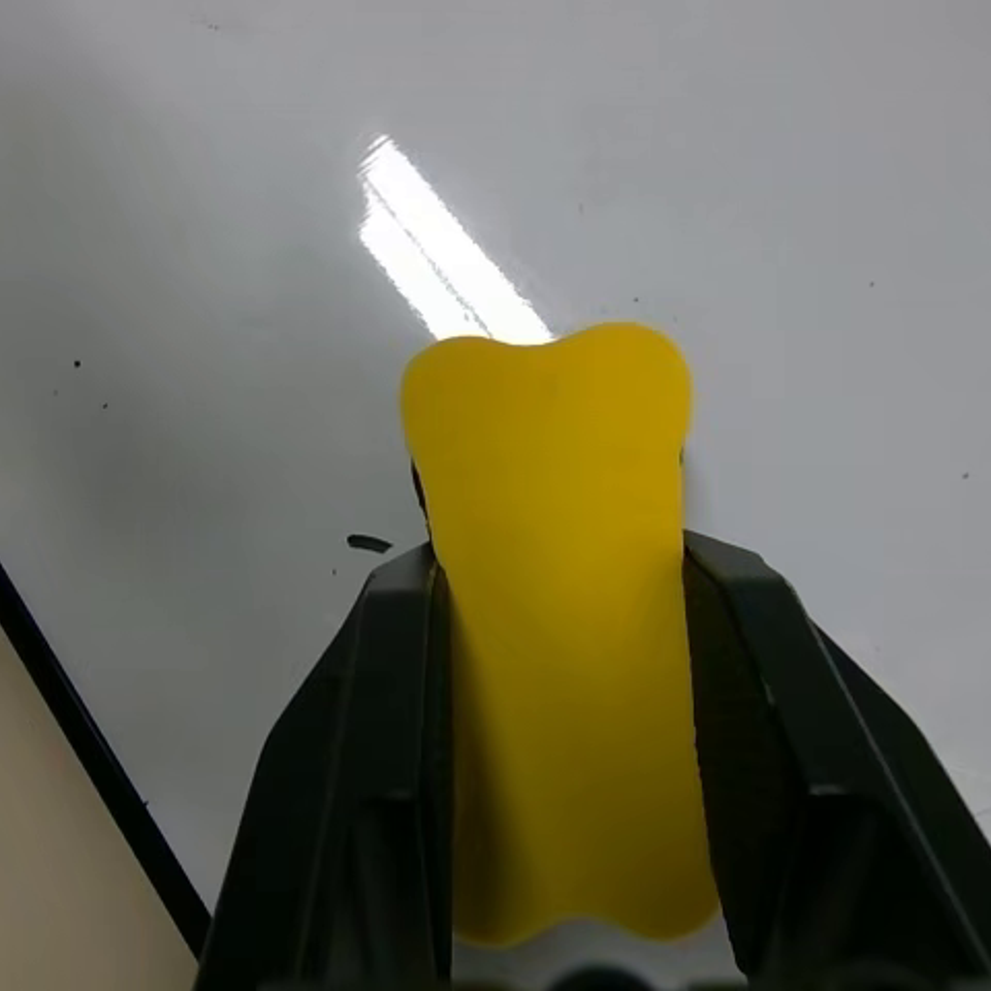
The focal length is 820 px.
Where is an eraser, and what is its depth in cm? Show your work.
Location: (554, 597)
Endpoints: (541, 342), (573, 918)
Size in pixels = sqrt((573 - 541)^2 + (918 - 342)^2) = 577 px
Actual size ≈ 6.3 cm
Distance = focal length * actual size / size in pixels = 820 * 6.3 / 577 = 9.0 cm
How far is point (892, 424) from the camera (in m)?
0.116
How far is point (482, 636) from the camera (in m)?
0.087
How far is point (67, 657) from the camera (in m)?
0.117
